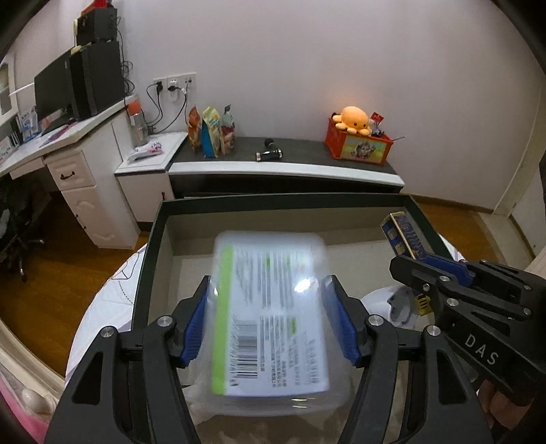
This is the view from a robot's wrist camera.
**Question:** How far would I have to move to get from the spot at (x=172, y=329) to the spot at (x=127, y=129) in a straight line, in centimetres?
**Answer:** approximately 118.0 centimetres

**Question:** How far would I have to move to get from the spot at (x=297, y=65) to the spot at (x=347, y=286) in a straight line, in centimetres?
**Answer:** approximately 107.0 centimetres

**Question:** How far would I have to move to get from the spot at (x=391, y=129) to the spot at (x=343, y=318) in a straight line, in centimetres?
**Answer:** approximately 139.0 centimetres

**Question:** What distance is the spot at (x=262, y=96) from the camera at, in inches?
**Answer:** approximately 37.5 inches

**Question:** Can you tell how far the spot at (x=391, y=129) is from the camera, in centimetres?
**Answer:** approximately 105.6 centimetres

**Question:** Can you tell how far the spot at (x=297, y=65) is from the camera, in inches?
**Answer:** approximately 32.5 inches

